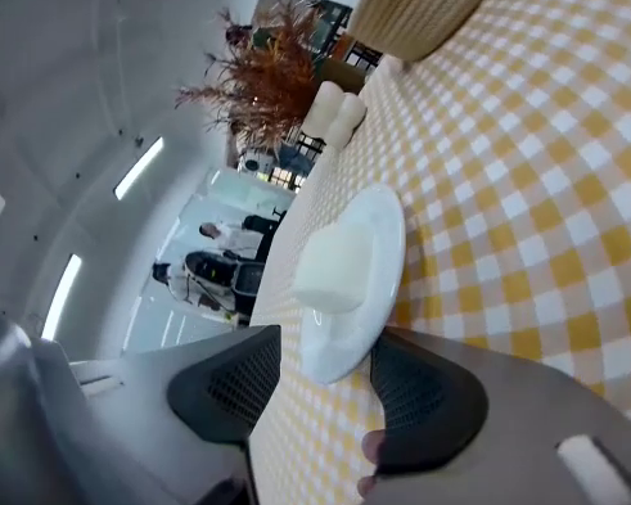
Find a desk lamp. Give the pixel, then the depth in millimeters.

This photo doesn't show any desk lamp.

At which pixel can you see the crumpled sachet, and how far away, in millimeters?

This image doesn't seem to have a crumpled sachet in it.

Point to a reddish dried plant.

[261, 75]

